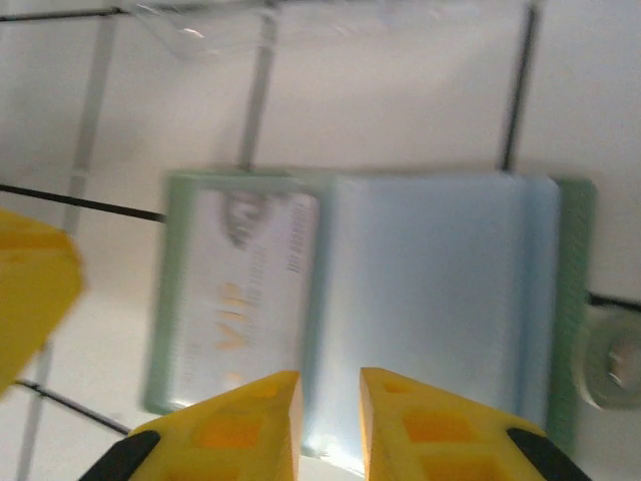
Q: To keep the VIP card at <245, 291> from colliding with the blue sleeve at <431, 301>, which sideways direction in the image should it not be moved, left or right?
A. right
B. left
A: A.
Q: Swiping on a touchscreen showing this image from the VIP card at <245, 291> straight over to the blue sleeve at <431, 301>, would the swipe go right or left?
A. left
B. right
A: B.
